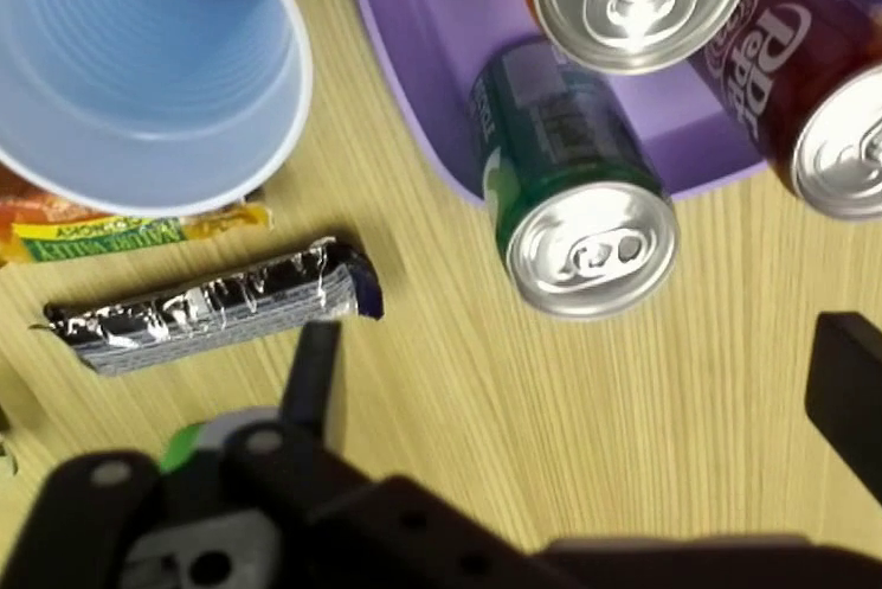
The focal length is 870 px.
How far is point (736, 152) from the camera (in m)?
0.35
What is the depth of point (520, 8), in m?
0.33
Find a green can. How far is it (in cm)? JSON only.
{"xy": [574, 180], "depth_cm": 25.1}
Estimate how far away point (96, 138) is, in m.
0.25
